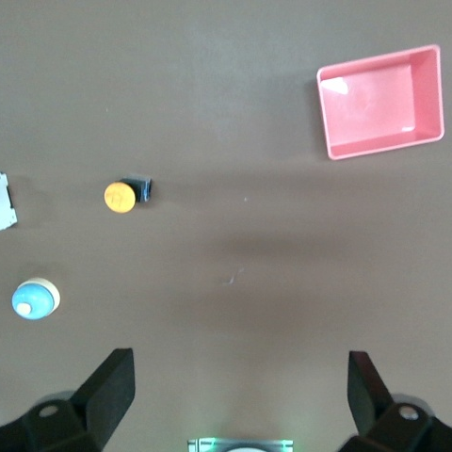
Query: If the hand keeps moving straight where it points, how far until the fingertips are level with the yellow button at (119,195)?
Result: About 305 mm along the axis.
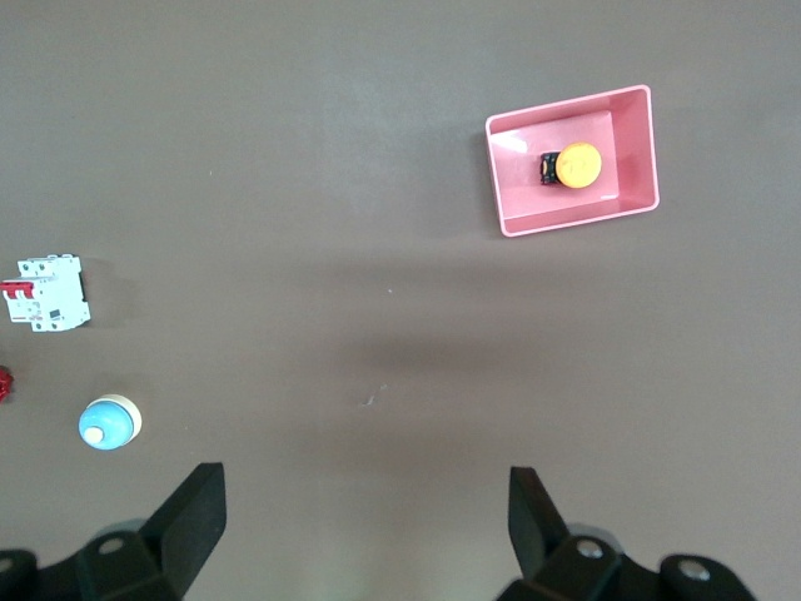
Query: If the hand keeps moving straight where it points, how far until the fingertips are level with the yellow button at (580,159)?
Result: About 275 mm along the axis.
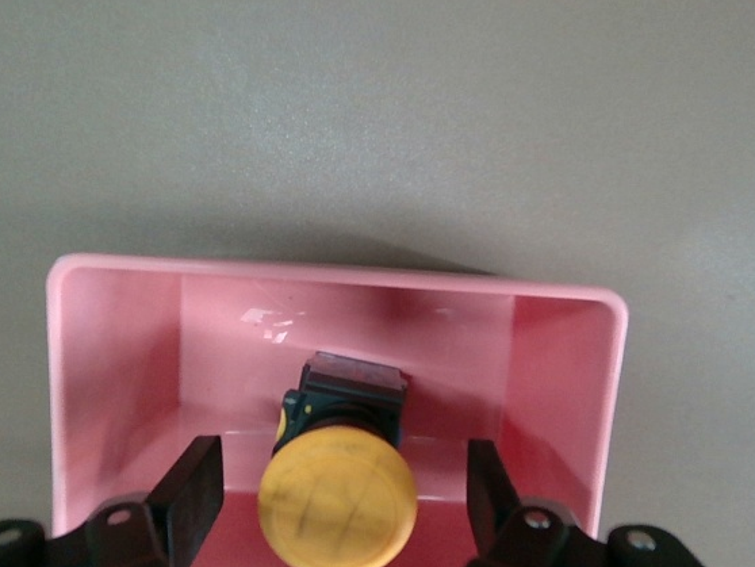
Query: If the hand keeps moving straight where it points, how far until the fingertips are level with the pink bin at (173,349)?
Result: About 32 mm along the axis.
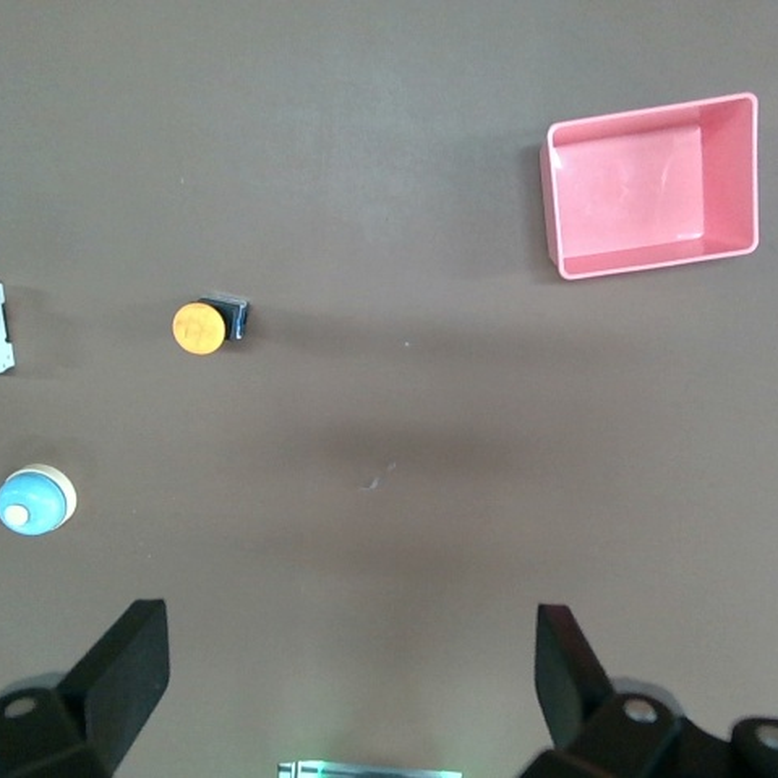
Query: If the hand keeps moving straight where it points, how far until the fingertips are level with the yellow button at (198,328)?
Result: About 310 mm along the axis.
